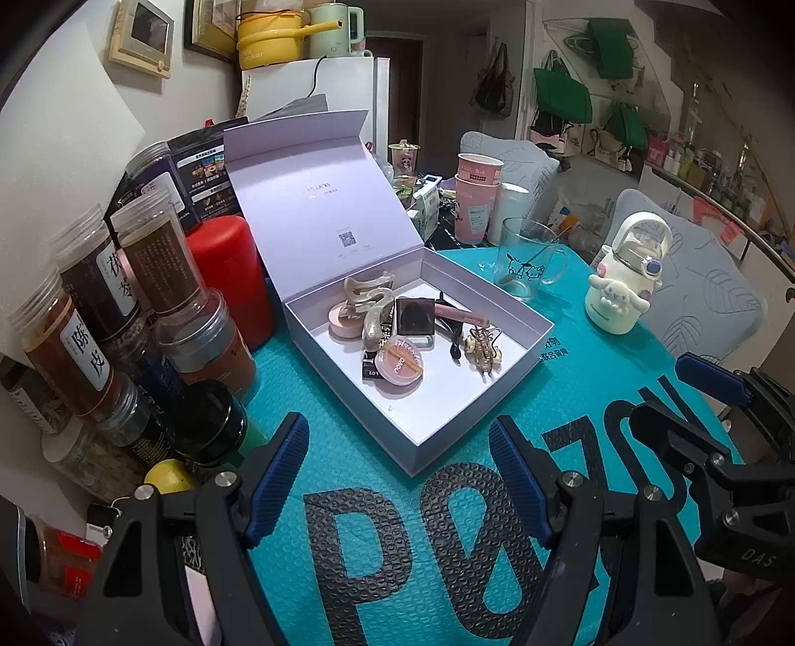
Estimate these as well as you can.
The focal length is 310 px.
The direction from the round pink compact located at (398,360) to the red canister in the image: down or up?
up
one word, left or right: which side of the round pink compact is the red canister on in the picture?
left
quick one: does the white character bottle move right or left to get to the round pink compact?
left
